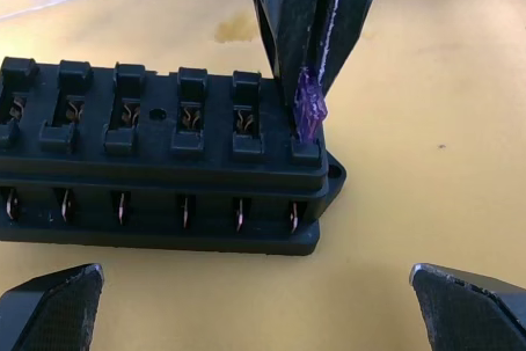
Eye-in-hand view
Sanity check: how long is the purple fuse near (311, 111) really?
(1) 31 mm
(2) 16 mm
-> 2
